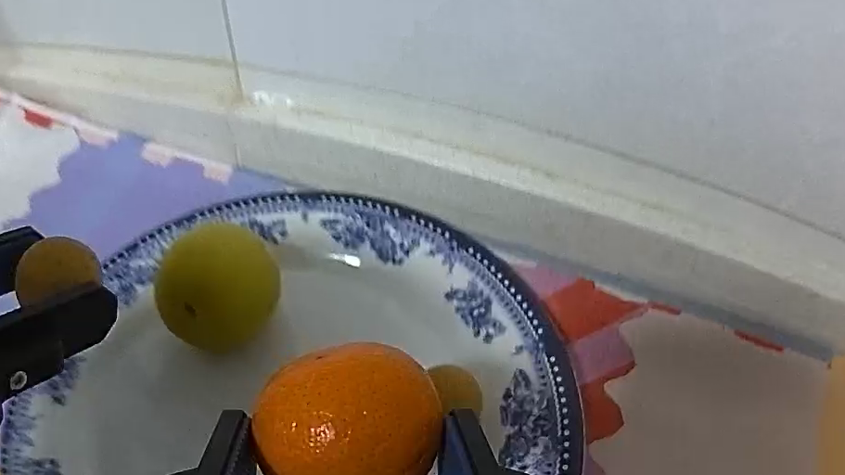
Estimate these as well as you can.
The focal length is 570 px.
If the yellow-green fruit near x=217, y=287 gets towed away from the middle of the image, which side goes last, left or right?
right
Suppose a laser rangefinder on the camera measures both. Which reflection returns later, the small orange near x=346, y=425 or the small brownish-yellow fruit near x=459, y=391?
the small brownish-yellow fruit
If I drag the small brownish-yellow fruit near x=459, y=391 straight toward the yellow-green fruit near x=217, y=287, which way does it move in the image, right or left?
left
